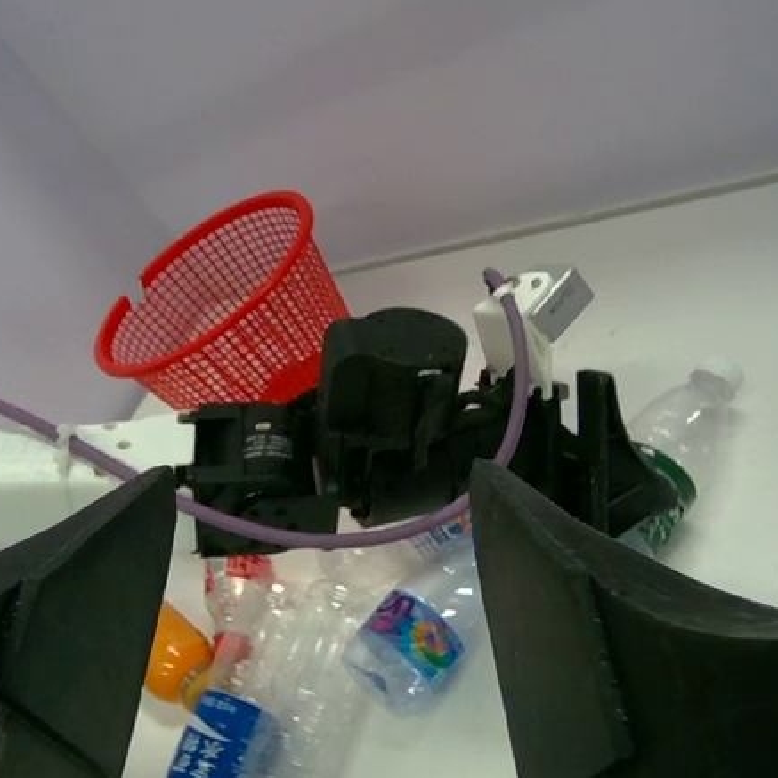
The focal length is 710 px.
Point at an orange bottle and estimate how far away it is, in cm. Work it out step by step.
Pixel: (184, 652)
Endpoints: (170, 702), (189, 622)
Span in pixels = sqrt((189 - 170)^2 + (702 - 622)^2) = 82 px
Physical span ≈ 6.4 cm
Depth = focal length * physical span / span in pixels = 710 * 6.4 / 82 = 55.4 cm
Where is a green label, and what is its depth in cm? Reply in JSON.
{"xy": [657, 527], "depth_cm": 44.2}
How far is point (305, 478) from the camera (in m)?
0.355
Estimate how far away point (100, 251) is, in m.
1.014
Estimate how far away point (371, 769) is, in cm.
47.6
